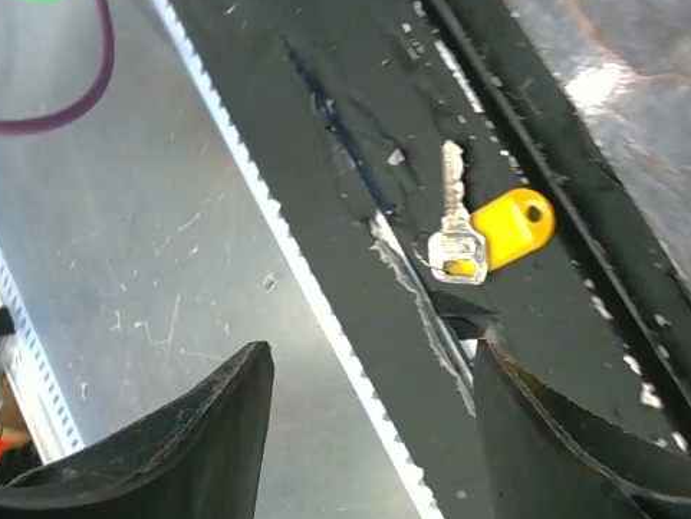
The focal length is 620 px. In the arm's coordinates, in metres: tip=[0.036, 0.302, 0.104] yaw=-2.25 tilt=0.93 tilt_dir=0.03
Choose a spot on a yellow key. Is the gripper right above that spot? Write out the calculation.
Yellow key: at (515, 220)
Spot straight below the gripper: (547, 286)
Offset right in the picture ≈ -0.012 m
Offset up in the picture ≈ 0.023 m
Picture right, in the arm's axes = (cos(yaw), sin(yaw)) = (cos(-2.25), sin(-2.25)) = (-0.628, -0.778)
Picture up, in the arm's axes = (-sin(yaw), cos(yaw)) = (0.778, -0.628)
Move = offset right · picture right + offset up · picture up = -0.012 · (-0.628, -0.778) + 0.023 · (0.778, -0.628) = (0.025, -0.005) m
Target = tip + move = (0.036, 0.302) + (0.025, -0.005) = (0.061, 0.297) m
Distance to move = √(0.025² + (-0.005)²) = 0.025 m
Lined up (within 0.02 m)? 0.025 ≥ 0.02, so no
